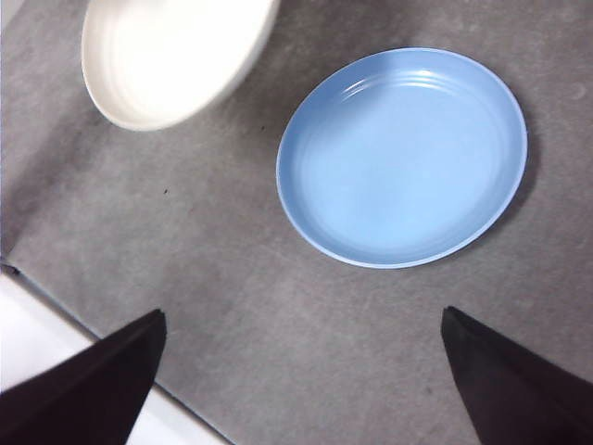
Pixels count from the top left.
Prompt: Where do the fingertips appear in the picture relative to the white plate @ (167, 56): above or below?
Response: below

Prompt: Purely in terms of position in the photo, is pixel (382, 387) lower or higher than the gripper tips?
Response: lower

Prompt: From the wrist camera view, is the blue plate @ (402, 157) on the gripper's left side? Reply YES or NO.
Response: NO

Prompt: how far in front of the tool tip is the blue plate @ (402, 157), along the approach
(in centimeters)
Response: roughly 24.9 centimeters

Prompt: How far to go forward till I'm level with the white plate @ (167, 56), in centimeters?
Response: roughly 27.6 centimeters

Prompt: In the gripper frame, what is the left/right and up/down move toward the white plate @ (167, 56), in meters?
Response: 0.115 meters left, then 0.074 meters up

